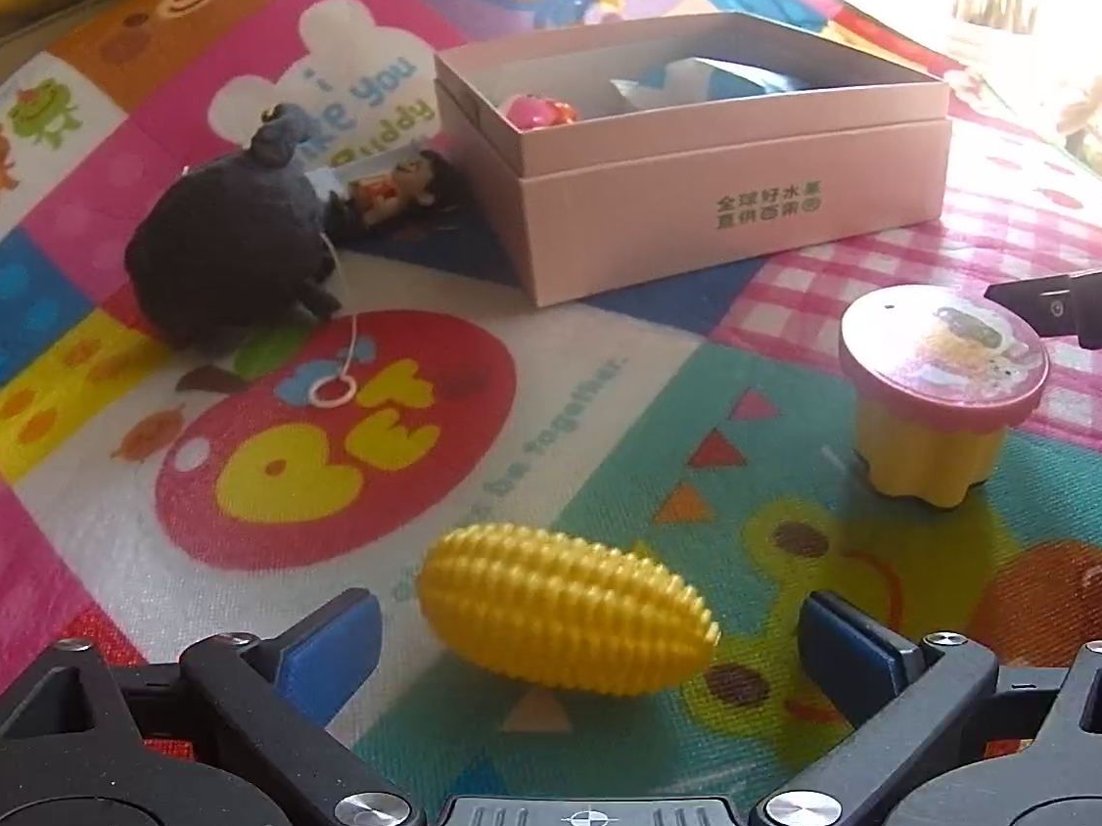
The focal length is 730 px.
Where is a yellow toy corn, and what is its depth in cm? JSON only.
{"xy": [566, 619], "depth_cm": 12.5}
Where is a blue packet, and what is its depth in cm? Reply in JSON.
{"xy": [698, 76], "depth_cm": 35.2}
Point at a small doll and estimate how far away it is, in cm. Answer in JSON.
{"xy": [394, 192], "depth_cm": 33.7}
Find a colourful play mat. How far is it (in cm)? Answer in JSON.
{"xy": [47, 402], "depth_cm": 26.6}
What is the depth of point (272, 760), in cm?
6.7
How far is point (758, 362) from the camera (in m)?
0.24
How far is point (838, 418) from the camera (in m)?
0.21
